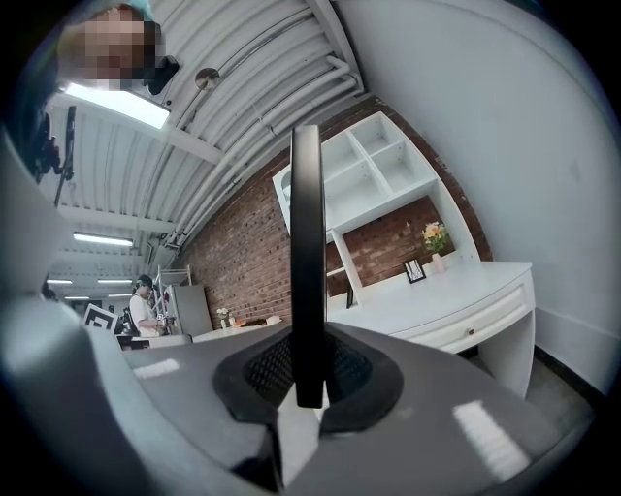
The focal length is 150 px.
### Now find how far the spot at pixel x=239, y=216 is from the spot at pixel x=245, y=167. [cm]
Approximately 63.5 cm

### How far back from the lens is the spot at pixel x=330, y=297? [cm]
Approximately 107.6 cm

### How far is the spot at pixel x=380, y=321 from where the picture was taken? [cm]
Approximately 50.7 cm

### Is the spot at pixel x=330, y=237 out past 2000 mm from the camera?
Nope

